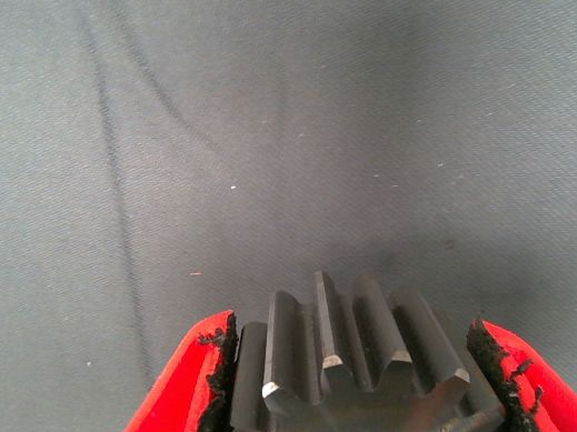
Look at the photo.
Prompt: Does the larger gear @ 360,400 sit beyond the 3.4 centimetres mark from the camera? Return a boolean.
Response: True

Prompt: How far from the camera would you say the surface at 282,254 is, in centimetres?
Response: 12.7

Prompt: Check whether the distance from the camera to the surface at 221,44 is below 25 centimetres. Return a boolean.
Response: True

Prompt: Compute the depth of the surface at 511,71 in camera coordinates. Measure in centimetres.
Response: 10.8

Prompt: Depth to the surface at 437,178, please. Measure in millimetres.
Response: 118

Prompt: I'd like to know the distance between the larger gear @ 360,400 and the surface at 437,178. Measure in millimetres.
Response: 72

